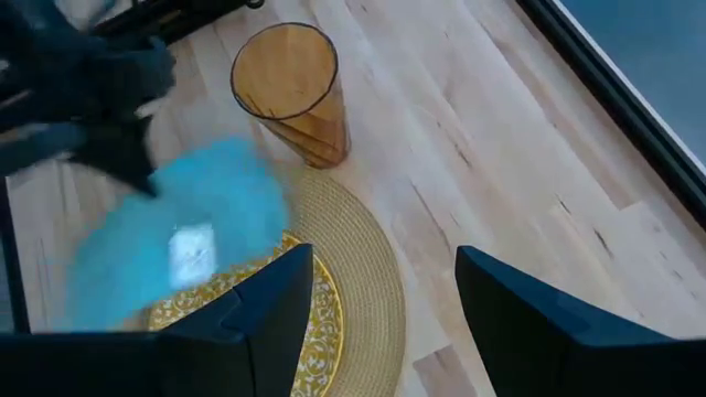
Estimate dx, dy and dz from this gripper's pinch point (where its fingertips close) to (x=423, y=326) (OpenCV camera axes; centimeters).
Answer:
(6.1, 11.1, 26.2)

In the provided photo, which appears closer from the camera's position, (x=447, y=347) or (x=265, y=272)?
(x=265, y=272)

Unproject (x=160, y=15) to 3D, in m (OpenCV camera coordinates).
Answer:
(-0.284, -0.272, 0.520)

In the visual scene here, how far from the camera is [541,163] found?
1.299 ft

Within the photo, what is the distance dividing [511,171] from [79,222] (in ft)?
1.793

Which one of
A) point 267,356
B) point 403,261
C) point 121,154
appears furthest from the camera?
point 403,261

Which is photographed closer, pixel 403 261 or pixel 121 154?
pixel 121 154

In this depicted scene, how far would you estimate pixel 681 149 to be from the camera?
1.191 feet

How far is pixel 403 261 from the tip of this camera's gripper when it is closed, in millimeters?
289

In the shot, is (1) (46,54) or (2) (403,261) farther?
(2) (403,261)

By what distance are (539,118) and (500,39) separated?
0.116 m

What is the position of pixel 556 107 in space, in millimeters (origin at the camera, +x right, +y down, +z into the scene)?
(232, -108, 409)

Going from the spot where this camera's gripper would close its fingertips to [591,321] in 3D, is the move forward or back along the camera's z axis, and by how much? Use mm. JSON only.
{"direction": "back", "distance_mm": 46}

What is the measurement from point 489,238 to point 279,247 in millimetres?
232

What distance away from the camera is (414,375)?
0.362m

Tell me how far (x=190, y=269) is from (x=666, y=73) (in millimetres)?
592

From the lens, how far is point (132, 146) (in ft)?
1.082

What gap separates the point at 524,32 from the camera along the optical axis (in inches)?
17.32

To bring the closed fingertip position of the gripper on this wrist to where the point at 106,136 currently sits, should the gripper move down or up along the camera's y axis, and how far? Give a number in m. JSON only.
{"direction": "up", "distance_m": 0.075}

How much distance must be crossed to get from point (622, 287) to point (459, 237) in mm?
164

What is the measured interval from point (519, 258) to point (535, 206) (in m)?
0.060

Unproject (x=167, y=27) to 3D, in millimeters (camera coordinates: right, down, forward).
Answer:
(-273, -254, 517)

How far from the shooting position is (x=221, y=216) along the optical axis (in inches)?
16.94

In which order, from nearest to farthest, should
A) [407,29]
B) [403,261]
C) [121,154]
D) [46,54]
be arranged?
[46,54], [121,154], [403,261], [407,29]

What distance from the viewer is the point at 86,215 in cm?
47.1

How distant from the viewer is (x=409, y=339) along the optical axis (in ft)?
1.216

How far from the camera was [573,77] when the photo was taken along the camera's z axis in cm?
41.5
